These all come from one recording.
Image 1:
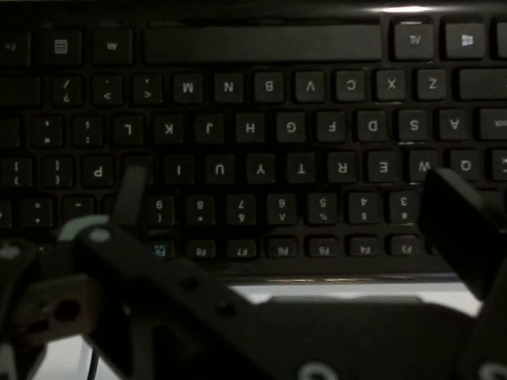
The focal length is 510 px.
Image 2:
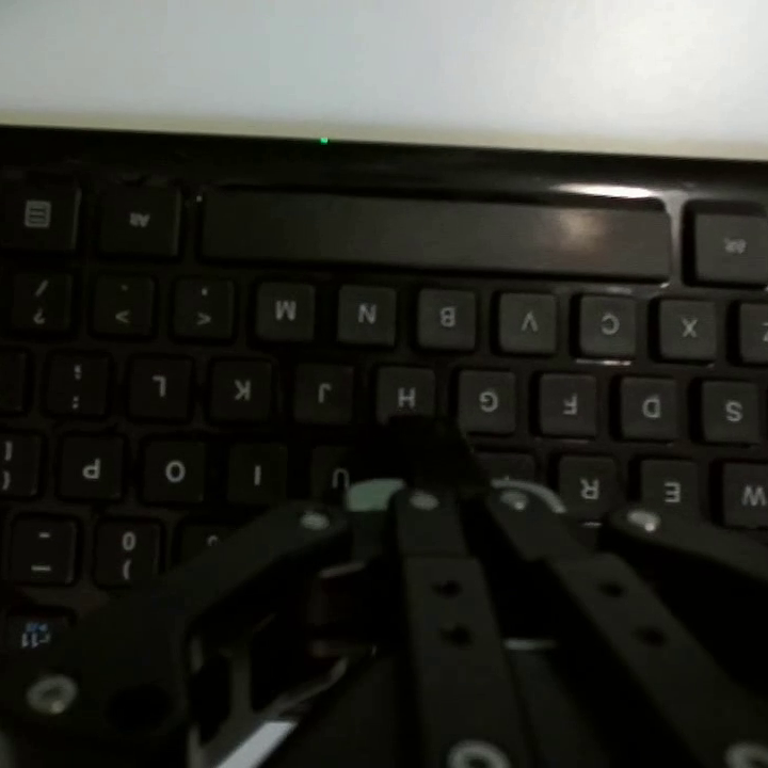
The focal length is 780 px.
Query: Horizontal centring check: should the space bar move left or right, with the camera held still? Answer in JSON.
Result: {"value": "right"}
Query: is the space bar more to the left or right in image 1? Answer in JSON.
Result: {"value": "right"}
